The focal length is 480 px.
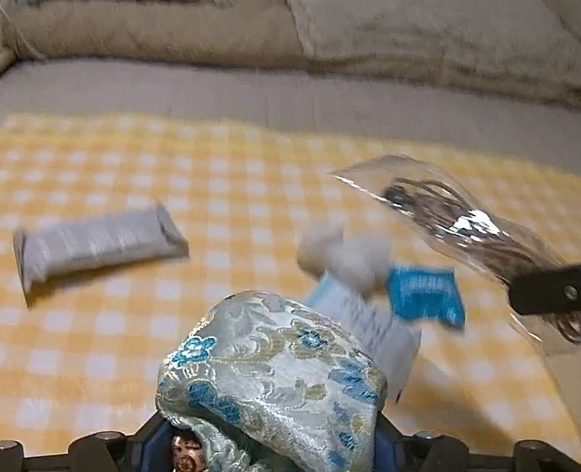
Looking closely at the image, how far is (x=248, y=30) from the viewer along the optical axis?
2.589ft

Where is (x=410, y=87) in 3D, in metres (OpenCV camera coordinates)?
(0.222, -0.281, 0.840)

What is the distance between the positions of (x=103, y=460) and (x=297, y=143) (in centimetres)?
53.4

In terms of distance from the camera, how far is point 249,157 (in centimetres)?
54.1

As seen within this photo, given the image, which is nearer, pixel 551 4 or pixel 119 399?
pixel 119 399

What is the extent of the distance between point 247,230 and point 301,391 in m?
0.324

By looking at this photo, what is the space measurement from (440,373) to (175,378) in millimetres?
259

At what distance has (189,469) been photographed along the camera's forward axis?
113 mm

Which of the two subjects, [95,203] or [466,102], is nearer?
[95,203]

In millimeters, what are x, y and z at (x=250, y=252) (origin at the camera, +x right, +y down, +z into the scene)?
(-34, 15, 412)

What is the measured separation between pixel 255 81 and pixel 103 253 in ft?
1.666

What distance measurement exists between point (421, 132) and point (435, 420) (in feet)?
1.574

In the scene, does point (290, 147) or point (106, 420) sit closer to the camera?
point (106, 420)

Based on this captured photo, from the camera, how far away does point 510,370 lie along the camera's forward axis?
1.107 ft

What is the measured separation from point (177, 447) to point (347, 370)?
0.052 meters

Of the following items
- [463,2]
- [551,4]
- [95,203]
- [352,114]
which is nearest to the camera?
[95,203]

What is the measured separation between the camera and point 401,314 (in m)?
0.369

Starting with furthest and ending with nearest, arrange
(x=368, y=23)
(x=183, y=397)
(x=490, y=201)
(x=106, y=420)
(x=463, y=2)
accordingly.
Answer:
1. (x=463, y=2)
2. (x=368, y=23)
3. (x=490, y=201)
4. (x=106, y=420)
5. (x=183, y=397)

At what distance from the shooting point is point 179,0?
79.0cm

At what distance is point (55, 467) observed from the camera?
82 mm

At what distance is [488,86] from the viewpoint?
35.27 inches

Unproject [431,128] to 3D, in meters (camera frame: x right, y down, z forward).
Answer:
(0.213, -0.168, 0.694)

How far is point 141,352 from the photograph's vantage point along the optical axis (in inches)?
11.83
